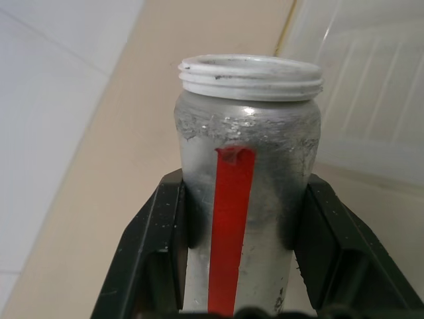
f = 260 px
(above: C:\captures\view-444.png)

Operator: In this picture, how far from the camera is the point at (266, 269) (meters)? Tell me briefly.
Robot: Somewhere near 0.080 m.
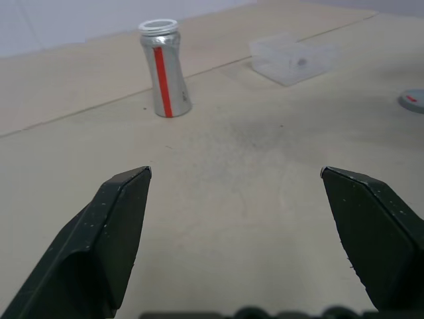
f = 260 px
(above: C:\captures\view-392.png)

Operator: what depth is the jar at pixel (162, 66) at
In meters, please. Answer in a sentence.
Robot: The camera is 0.303 m from the jar at pixel (162, 66).
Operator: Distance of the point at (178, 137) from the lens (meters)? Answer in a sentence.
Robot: It's roughly 0.303 m from the lens.
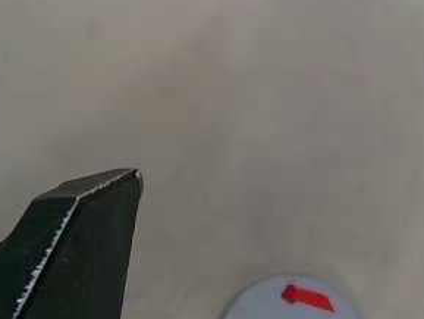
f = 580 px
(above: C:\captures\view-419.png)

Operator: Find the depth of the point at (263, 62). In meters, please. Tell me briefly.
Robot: Around 0.231 m.
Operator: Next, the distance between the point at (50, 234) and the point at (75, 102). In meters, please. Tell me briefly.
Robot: 0.151 m
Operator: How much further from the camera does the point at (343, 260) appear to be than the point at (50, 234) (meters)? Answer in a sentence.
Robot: My estimate is 0.133 m.
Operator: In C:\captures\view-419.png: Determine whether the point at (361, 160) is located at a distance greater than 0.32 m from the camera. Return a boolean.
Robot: false
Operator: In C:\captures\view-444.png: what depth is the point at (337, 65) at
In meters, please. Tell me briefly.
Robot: About 0.162 m from the camera.
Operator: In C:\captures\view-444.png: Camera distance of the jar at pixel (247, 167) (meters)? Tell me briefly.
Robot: Somewhere near 0.064 m.
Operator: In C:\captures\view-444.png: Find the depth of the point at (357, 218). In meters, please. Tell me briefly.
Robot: Somewhere near 0.068 m.
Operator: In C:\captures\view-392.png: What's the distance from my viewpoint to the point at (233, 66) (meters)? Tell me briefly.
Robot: Approximately 0.441 m.
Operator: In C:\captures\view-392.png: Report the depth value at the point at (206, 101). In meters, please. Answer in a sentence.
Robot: The depth is 0.362 m.
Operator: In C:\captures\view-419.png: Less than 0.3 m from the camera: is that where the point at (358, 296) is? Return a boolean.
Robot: true
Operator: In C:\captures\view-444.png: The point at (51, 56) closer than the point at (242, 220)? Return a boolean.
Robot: false
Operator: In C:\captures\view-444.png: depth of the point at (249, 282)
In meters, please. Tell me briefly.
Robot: 0.080 m or so.
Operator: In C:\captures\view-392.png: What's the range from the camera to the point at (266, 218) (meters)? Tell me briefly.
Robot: Roughly 0.206 m.
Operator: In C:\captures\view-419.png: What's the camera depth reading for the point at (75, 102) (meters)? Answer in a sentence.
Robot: I'd estimate 0.217 m.
